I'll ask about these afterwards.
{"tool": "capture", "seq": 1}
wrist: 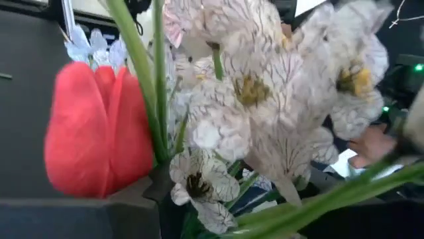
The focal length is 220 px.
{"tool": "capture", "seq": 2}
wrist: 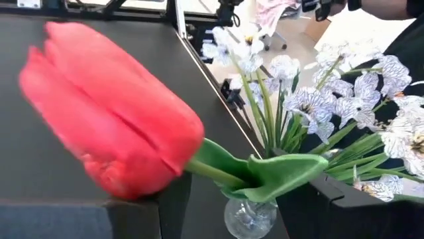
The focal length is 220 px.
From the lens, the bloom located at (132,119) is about 5.8 centimeters away.
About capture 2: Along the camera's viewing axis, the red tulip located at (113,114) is 5.8 centimeters out.
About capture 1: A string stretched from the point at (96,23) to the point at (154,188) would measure 87.7 centimeters.
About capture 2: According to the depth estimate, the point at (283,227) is 38.6 centimeters from the camera.
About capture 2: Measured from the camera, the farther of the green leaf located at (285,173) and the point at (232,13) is the point at (232,13).
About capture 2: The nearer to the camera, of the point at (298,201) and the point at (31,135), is the point at (298,201).
